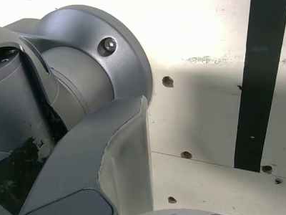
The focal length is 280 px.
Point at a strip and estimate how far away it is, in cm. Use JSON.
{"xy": [262, 61], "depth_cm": 17.2}
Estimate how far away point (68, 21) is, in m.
0.191
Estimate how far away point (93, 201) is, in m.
0.071
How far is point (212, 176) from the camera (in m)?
0.245
